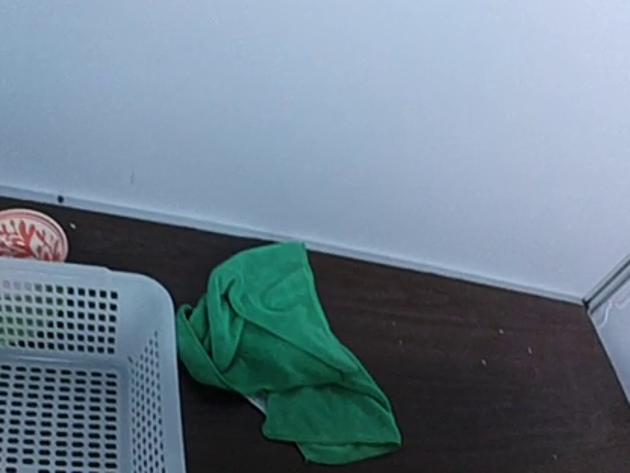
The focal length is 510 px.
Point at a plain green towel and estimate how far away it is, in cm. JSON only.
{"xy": [255, 338], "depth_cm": 54.3}
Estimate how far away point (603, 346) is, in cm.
89.8
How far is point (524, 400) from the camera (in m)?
0.706
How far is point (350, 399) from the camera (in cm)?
56.4
